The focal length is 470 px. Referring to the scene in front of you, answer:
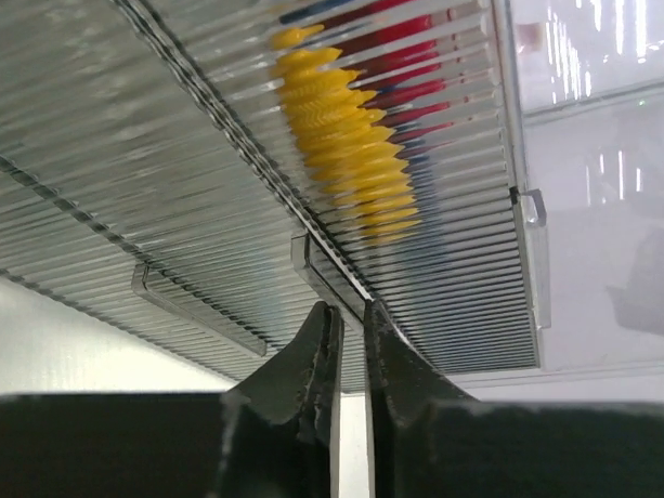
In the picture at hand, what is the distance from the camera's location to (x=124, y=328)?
0.645 ft

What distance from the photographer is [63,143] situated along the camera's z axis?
106mm

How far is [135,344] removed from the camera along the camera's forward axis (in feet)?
0.670

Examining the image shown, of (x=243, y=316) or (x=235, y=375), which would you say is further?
(x=235, y=375)

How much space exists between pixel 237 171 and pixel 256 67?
2.9cm

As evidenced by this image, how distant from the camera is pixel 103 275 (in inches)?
6.17

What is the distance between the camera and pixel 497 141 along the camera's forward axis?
0.100 m

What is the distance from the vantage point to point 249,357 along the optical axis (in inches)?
8.66

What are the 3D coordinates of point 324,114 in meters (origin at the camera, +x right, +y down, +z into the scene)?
(-0.001, -0.027, 0.097)

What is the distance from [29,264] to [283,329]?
0.088 metres

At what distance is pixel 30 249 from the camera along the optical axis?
14.4 centimetres

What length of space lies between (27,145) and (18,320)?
0.261 ft

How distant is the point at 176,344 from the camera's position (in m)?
0.211

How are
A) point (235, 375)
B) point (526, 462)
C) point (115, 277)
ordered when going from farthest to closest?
point (235, 375) → point (115, 277) → point (526, 462)

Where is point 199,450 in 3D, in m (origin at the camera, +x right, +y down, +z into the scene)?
(-0.009, 0.013, 0.032)

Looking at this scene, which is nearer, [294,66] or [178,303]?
[294,66]

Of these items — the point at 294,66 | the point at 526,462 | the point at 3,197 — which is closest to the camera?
the point at 526,462

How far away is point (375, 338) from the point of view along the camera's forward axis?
0.347 ft

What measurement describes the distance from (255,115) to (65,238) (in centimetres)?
7.7

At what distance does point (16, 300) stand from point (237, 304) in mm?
72

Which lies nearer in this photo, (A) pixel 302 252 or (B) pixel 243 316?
(A) pixel 302 252

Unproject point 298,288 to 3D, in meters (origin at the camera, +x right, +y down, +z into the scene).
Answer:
(-0.011, 0.013, 0.158)

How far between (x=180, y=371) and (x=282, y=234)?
126 millimetres
